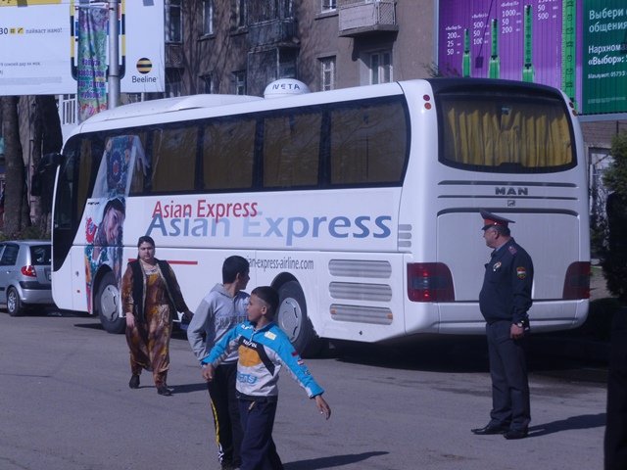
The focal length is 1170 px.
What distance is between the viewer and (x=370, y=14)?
33.7m

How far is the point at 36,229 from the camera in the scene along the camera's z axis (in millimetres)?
32156

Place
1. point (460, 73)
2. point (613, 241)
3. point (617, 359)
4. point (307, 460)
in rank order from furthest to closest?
1. point (460, 73)
2. point (613, 241)
3. point (307, 460)
4. point (617, 359)

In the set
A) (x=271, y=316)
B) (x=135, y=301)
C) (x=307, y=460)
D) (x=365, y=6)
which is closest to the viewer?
(x=271, y=316)

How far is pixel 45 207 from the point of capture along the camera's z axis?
105 ft

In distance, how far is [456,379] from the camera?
13.8m

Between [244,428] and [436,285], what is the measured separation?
20.8 feet

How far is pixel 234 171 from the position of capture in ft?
54.7

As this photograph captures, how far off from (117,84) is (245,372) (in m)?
19.4

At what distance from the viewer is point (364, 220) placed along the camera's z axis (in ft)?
46.6

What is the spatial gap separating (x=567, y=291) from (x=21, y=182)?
23.5 metres

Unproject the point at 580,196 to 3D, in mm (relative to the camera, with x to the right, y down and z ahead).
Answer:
(3312, -480, 14477)

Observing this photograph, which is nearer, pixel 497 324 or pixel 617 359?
pixel 617 359

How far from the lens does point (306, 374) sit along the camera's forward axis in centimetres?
713

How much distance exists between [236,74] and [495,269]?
33.1 meters

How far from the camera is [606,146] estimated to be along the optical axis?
3114cm

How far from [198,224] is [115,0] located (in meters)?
9.79

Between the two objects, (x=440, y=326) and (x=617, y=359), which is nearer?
(x=617, y=359)

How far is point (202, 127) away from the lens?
17.5 metres

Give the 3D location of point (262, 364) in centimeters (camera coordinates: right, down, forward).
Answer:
(-32, 81, 728)

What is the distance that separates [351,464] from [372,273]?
567cm

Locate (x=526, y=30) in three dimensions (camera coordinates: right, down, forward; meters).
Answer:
(4.59, -4.40, 25.12)

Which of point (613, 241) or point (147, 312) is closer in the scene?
point (147, 312)
